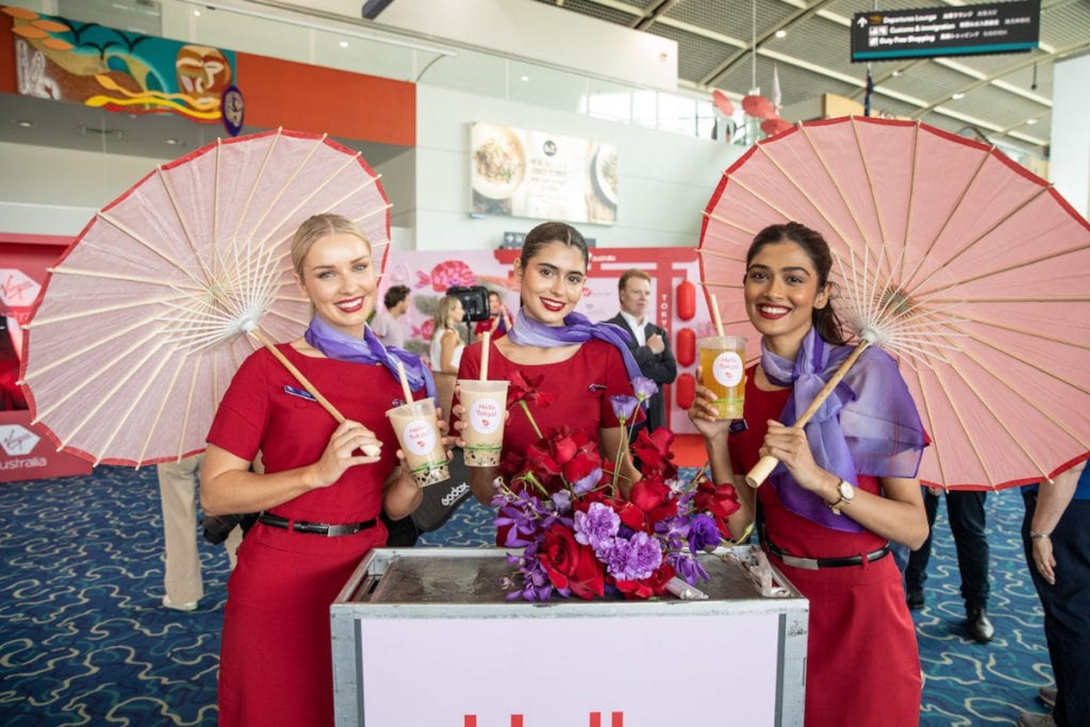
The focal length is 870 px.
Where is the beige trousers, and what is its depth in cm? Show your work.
Position in the image: (184, 530)
Edges: (180, 461), (190, 602)
Span in pixels = sqrt((190 - 180)**2 + (602 - 461)**2) = 141 px
True span ~ 59.5 cm
Distance = focal length * true span / span in pixels = 870 * 59.5 / 141 = 367.1 cm
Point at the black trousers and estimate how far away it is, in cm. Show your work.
Position in the image: (964, 542)
Edges: (958, 489), (965, 606)
Span in pixels = sqrt((965 - 958)**2 + (606 - 489)**2) = 117 px
True span ~ 46.3 cm
Distance = focal length * true span / span in pixels = 870 * 46.3 / 117 = 344.3 cm
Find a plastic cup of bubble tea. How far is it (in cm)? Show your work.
Position in the image: (421, 440)
Edges: (408, 403), (435, 483)
Span in pixels = sqrt((435 - 408)**2 + (483 - 403)**2) = 84 px
True span ~ 15.8 cm
Distance = focal length * true span / span in pixels = 870 * 15.8 / 84 = 163.6 cm
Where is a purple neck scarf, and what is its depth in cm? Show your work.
Position in the image: (846, 422)
Edges: (813, 328), (863, 529)
Span in pixels = sqrt((863 - 813)**2 + (529 - 328)**2) = 207 px
True span ~ 40.0 cm
Distance = focal length * true span / span in pixels = 870 * 40.0 / 207 = 168.1 cm
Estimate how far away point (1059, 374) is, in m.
1.63
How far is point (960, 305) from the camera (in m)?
1.69
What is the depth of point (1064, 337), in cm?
161.3
